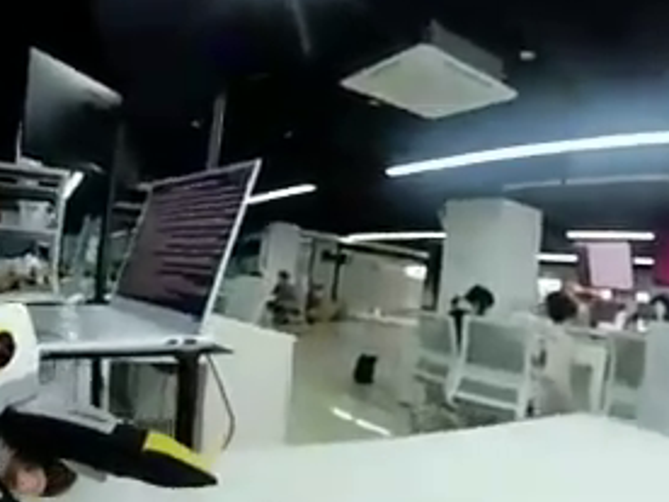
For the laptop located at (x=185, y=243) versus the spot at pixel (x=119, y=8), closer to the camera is the laptop located at (x=185, y=243).
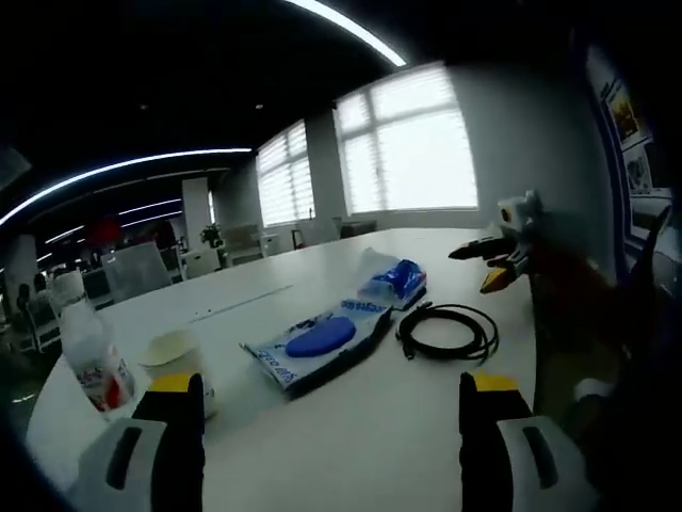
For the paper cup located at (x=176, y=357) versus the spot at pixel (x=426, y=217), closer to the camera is the paper cup located at (x=176, y=357).
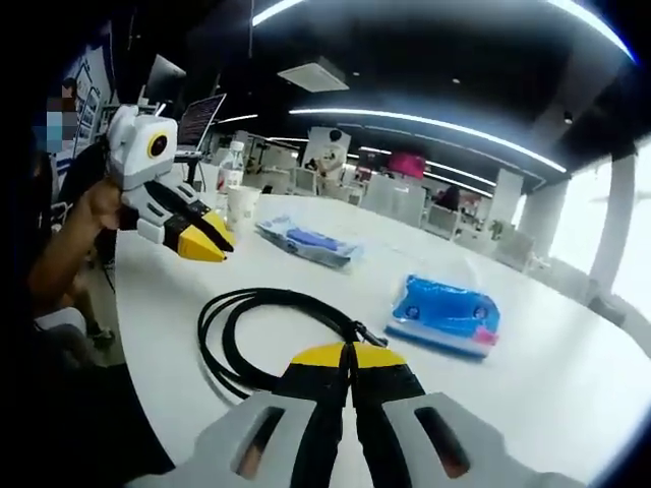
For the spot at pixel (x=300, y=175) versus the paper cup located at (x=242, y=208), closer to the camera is the paper cup located at (x=242, y=208).
